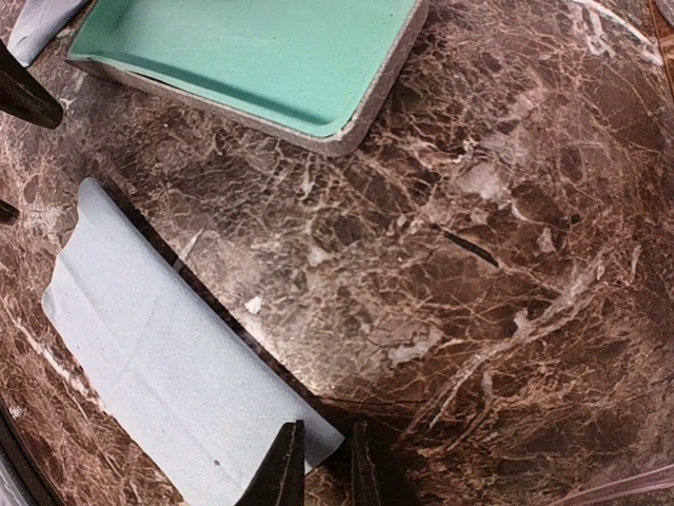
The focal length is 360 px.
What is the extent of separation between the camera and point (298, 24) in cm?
10.9

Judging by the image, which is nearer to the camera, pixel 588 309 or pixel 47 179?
pixel 588 309

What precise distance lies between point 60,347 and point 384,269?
15.0 centimetres

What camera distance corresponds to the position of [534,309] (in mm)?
87

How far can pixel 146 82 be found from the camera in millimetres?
111

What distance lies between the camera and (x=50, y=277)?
0.451 ft

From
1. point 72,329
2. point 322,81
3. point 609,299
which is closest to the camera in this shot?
point 609,299

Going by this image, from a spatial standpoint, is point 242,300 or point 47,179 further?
point 47,179

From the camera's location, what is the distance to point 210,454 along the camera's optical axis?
0.108m

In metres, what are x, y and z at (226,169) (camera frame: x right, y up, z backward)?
(-0.033, 0.028, -0.114)

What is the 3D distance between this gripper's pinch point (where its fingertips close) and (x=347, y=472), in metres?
0.016

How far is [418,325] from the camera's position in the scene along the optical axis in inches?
3.73

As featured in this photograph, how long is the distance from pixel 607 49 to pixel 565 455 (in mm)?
131

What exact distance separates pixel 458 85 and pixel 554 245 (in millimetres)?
54

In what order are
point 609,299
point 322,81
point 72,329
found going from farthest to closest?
point 72,329, point 322,81, point 609,299

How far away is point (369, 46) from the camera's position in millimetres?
102

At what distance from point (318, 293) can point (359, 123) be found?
0.048 metres

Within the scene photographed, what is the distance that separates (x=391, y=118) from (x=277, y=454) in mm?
95

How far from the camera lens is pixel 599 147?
8.3cm

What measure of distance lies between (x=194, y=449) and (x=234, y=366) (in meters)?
0.039

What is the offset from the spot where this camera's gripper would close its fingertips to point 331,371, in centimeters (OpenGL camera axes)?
(0.1, 1.8, -0.6)

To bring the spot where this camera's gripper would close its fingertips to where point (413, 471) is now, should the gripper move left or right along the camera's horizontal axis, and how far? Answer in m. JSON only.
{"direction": "right", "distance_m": 0.025}

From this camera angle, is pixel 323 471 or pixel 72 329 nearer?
pixel 323 471

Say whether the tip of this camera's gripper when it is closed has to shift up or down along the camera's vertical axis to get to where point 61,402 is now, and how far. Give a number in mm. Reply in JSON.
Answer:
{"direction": "down", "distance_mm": 20}

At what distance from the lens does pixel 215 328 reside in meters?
0.109

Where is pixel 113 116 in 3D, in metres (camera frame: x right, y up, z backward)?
(-0.095, 0.061, -0.133)

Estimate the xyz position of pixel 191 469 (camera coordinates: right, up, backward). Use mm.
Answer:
(-50, -78, -109)
